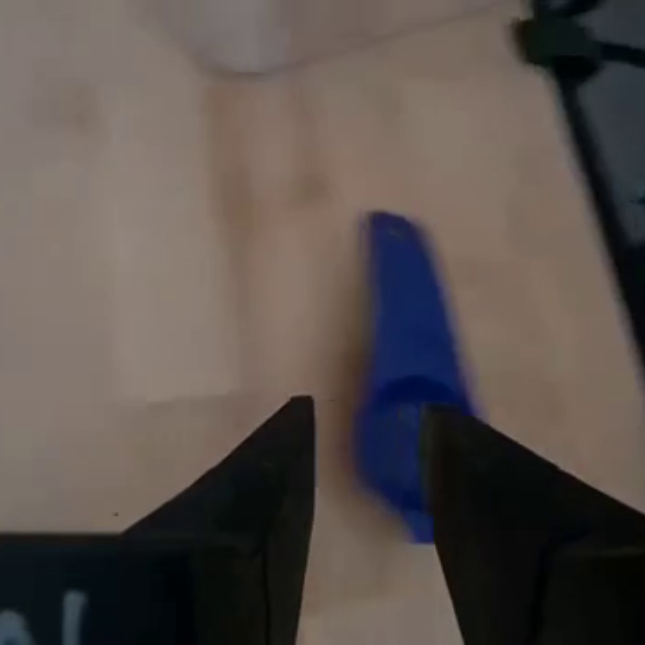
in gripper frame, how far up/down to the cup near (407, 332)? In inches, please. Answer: Go 0.8 in down.
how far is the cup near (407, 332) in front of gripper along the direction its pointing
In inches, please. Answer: It's 4.4 in.
